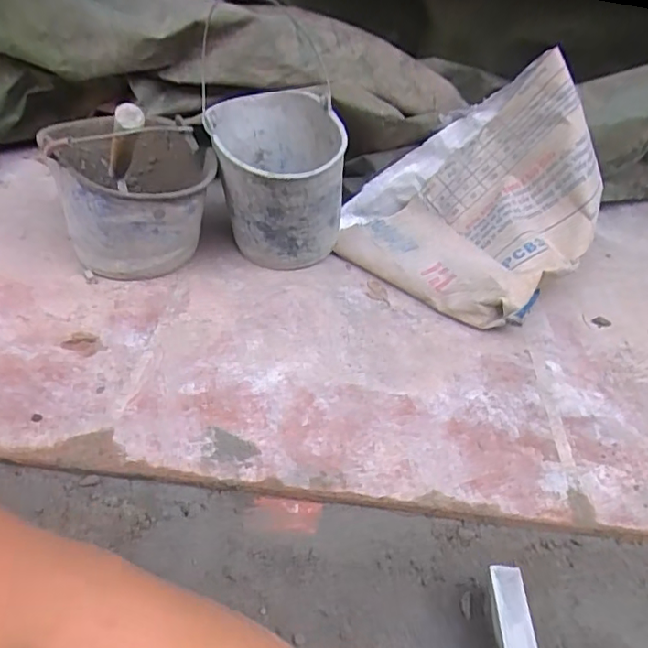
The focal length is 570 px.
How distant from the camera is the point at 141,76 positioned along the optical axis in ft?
3.605

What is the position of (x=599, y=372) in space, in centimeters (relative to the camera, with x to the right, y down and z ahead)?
(37.6, 6.5, 77.1)

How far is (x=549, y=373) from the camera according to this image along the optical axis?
757 mm

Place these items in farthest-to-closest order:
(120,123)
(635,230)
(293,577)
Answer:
(635,230) → (120,123) → (293,577)

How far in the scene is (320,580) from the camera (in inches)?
20.56

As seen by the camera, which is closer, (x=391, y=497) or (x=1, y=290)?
(x=391, y=497)

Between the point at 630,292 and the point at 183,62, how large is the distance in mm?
888

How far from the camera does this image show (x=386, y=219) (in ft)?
3.353

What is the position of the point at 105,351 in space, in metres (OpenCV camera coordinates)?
(-0.280, 0.036, 0.726)

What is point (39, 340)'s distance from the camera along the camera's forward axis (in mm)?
737

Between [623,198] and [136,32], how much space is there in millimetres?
1029

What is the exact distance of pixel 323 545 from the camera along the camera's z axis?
547 millimetres

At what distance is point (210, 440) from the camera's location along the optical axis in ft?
2.047

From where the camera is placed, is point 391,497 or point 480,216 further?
point 480,216

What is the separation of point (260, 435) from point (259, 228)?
33.7 cm

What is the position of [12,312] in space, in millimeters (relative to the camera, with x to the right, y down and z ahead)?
(-428, -16, 777)

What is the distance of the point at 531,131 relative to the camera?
0.938m

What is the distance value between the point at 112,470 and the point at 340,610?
0.272 m

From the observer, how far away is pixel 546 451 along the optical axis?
646 mm

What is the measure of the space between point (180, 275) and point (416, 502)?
19.61 inches

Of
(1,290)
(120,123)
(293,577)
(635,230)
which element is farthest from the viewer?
(635,230)

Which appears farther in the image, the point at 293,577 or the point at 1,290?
the point at 1,290

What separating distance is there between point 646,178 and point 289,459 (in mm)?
1048
